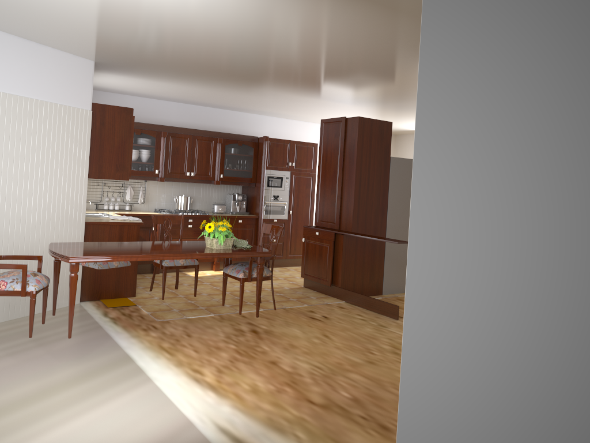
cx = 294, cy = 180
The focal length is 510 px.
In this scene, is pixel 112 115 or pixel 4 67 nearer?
pixel 4 67

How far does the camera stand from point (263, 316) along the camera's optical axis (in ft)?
16.7

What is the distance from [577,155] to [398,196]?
14.7 ft

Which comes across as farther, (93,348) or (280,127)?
(280,127)

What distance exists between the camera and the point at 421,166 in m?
1.56

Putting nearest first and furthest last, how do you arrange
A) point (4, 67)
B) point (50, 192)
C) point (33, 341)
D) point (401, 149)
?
point (33, 341) < point (4, 67) < point (50, 192) < point (401, 149)

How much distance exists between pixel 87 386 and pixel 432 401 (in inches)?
93.9

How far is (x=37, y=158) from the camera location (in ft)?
15.1

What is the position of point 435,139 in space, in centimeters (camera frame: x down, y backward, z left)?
(-13, -159, -44)

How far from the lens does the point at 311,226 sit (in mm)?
6490

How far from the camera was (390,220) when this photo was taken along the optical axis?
647 centimetres

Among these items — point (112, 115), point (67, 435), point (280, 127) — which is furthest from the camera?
point (280, 127)

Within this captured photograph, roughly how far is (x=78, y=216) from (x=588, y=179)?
4498 millimetres

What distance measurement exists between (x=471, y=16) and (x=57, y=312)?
14.8 ft

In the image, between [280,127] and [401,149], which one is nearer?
[280,127]

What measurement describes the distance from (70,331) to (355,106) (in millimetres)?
4718

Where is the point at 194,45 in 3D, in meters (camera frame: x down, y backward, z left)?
(-1.14, -4.32, 0.85)

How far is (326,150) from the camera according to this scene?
6574 mm

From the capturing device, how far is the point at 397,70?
15.6 feet

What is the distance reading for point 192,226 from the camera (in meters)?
7.21

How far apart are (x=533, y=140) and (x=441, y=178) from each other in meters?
0.53

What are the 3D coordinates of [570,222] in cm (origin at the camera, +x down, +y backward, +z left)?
(17, -206, -111)

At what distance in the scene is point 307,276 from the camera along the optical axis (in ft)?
21.2
